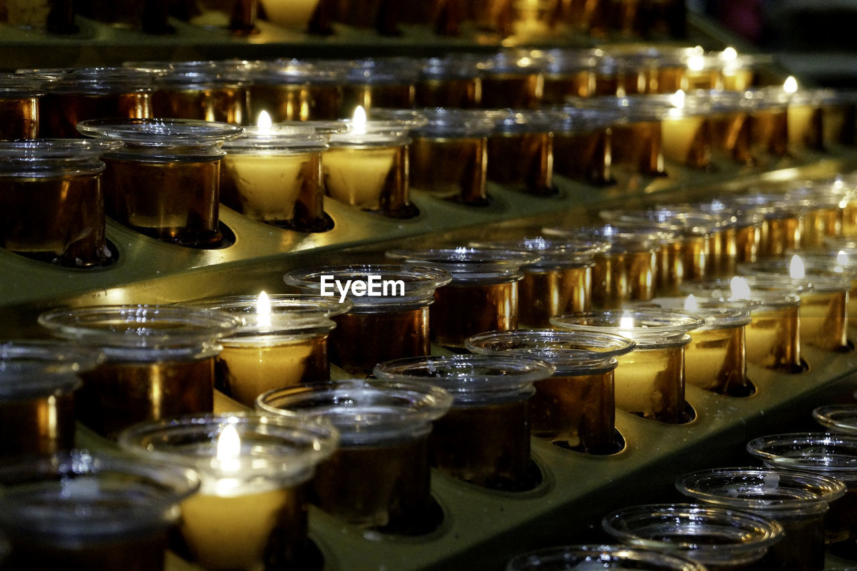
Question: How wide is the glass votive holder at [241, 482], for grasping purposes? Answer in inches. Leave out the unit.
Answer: 2.7

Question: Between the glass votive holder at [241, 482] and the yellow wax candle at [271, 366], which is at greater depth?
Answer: yellow wax candle

